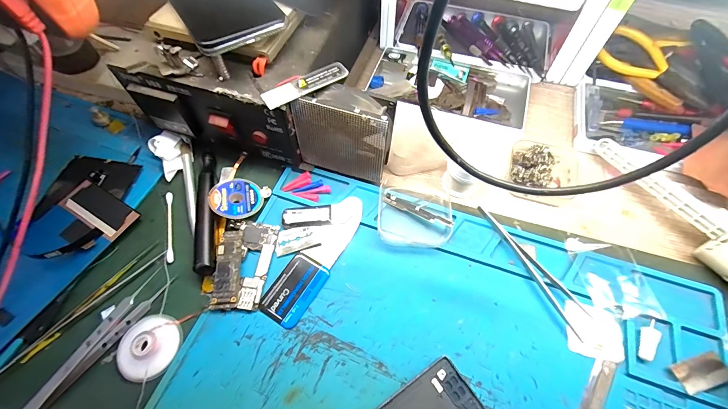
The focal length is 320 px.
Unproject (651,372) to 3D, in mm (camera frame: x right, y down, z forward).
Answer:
(204, 119, 228)

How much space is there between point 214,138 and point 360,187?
0.153 m

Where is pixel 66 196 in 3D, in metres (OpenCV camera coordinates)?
(-0.272, -0.007, 0.294)

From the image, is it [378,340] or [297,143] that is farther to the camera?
[297,143]

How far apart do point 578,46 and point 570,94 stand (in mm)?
55

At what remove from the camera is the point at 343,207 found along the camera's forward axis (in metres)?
0.293

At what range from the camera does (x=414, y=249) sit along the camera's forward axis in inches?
10.99

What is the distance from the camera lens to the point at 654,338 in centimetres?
23.7

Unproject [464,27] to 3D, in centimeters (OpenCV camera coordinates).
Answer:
(13.0, -22.9, 41.7)

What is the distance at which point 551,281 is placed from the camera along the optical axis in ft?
0.857

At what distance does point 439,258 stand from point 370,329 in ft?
0.273

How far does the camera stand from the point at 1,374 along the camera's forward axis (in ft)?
0.752

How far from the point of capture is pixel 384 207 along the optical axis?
0.960ft

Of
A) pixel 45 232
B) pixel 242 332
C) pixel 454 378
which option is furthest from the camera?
pixel 45 232

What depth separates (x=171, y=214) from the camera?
29.5cm

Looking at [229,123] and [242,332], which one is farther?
[229,123]

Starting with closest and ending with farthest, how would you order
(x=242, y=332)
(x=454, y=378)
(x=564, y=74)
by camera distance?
(x=454, y=378), (x=242, y=332), (x=564, y=74)

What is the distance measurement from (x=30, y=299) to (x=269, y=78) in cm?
25.1

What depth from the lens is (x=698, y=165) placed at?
0.317m

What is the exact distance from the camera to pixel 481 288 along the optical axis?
0.263m

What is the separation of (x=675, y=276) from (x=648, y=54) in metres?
0.241

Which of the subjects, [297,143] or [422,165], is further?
[422,165]

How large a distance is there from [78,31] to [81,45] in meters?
0.199
